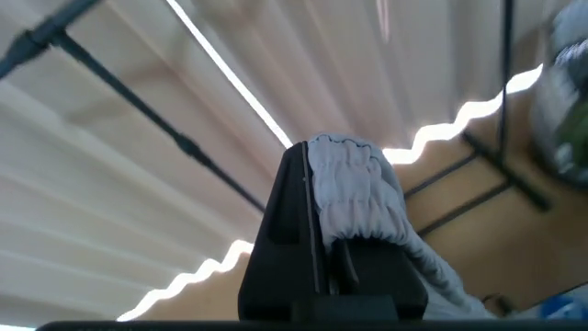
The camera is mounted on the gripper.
Give me the range from the camera to the spot at [472, 20]. I need it in inches.

37.8 inches

How far away from the viewer does the spot at [444, 215] sit? I need it in inches.

44.8 inches

Estimate depth: the spot at [345, 97]. I need it in inches.

41.3 inches

Going by depth from the camera, is the spot at [328, 46] the nearer one relative to the spot at [451, 153]? Write 1 for yes and 0 for no.

1

Camera distance of the spot at [483, 76]? I need it in inches.

44.8 inches

